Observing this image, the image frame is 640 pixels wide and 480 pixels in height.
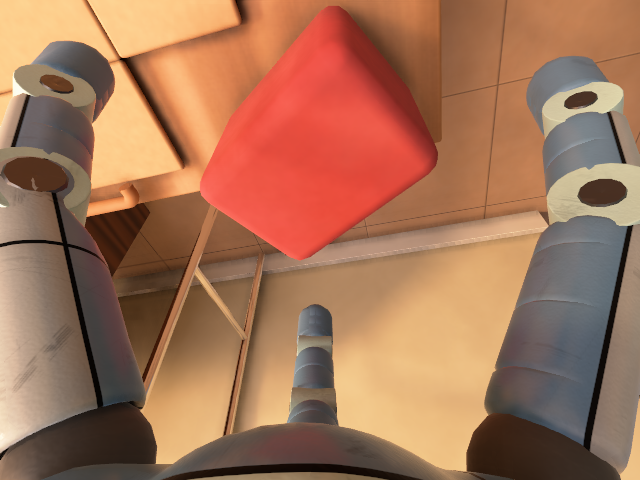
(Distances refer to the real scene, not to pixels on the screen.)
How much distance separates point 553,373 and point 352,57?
0.094m

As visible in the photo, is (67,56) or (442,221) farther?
(442,221)

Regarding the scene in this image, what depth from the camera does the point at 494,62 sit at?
2.958 ft

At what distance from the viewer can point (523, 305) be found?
2.41 inches

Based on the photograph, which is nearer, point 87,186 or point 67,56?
point 87,186

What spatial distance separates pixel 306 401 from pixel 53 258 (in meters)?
0.100

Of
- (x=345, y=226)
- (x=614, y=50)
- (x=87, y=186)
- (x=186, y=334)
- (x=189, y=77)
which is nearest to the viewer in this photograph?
(x=87, y=186)

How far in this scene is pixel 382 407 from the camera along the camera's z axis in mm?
894

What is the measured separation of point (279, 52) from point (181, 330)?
4.098 feet

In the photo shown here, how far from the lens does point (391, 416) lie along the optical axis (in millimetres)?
874

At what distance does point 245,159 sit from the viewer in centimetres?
12.4

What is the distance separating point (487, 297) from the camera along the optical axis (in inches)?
41.29

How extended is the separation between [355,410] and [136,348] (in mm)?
813

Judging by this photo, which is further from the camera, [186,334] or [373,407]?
[186,334]

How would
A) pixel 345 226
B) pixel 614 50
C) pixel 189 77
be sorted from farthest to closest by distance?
pixel 614 50 → pixel 189 77 → pixel 345 226

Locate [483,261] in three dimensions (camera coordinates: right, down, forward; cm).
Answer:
(53.8, 7.1, 114.7)

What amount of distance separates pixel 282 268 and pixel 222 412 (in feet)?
1.720

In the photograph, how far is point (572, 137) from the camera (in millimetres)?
79

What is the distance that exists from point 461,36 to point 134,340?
139.9 centimetres

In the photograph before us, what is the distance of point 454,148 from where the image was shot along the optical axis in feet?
3.508

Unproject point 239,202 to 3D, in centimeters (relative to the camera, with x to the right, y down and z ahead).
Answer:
(-3.1, -1.5, 13.6)

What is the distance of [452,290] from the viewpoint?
1095 millimetres

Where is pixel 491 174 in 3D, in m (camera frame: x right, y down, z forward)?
(0.557, -0.213, 1.130)
